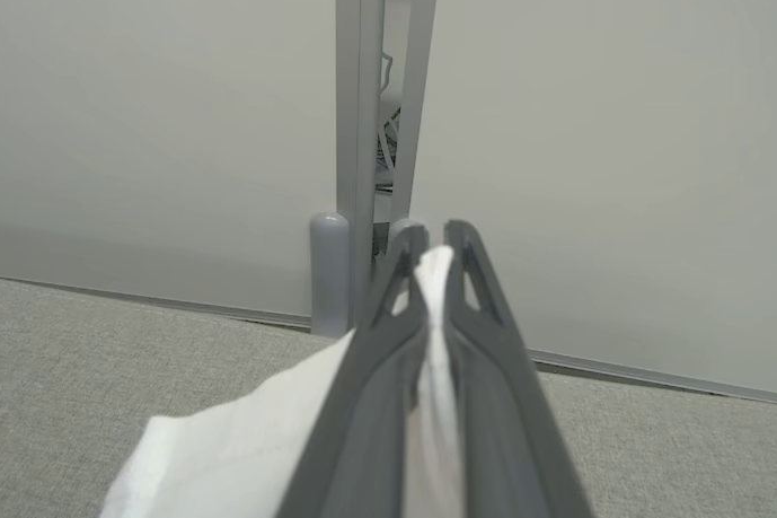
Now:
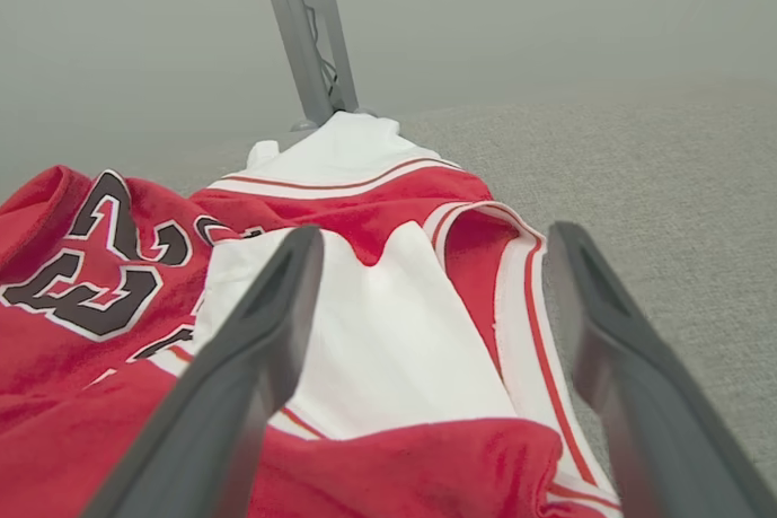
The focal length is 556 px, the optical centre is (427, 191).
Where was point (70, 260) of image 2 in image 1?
out of view
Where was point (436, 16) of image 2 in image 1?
[608, 146]
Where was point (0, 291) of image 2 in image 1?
out of view
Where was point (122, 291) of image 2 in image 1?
out of view
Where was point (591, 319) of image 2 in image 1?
on the gripper
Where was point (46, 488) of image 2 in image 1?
out of view
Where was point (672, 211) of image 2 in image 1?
out of view
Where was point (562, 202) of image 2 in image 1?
out of view
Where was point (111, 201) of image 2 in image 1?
out of view
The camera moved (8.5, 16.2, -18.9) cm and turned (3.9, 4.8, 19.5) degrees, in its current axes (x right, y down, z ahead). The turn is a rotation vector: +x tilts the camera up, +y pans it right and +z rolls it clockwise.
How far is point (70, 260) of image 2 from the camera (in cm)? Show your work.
Same point in image 1: out of view, so can't triangulate
Depth by eye ≈ 26.1 cm
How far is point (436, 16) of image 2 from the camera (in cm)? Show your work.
Same point in image 1: (608, 146)
Lens distortion: small
Without the rotation = (608, 146) rotated by (-3.9, -4.8, -19.5) degrees = (539, 135)
Shift in y = 135 - 16 = 119 px
Pixels from centre = 135 - 191 = -56 px
Depth = (focal length × move down - pixels from centre × move ahead) / shift = (556 × 16.2 - (-56) × (-18.9)) / 119 = (9007.2 - 1058.4) / 119 = 7948.8 / 119 = 66.8 cm
